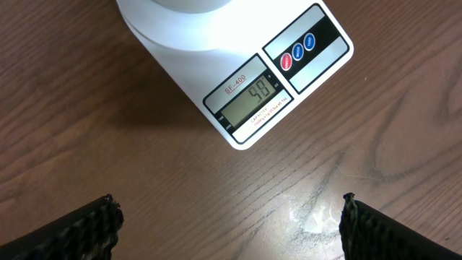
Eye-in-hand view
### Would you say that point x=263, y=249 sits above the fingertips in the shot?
No

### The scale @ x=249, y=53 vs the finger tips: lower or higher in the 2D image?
Higher

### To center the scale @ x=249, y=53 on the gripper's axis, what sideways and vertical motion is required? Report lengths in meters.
Right 0.015m, up 0.041m

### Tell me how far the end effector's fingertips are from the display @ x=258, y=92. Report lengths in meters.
Approx. 0.142m

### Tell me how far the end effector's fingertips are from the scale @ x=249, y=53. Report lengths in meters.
Approx. 0.158m

